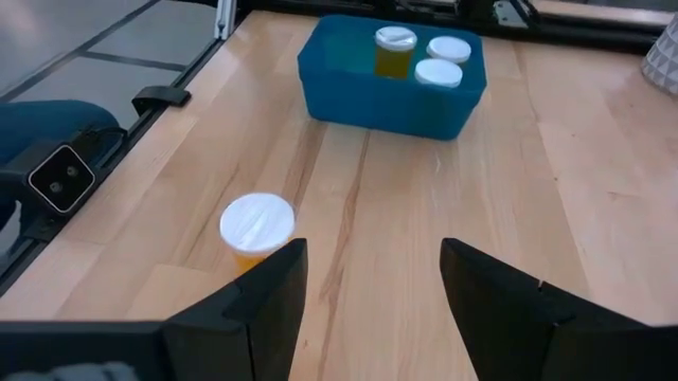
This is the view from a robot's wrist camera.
Q: If the pale round cap at 396,38 tows the white cap at 257,217 behind it, which way is the pair heading in the image, right or left?
(1) right
(2) left
A: 1
Q: If the image were spun half a turn in its own plane, would the pale round cap at 396,38 lie to the left or right of the white cap at 257,217?
(1) right
(2) left
A: 2
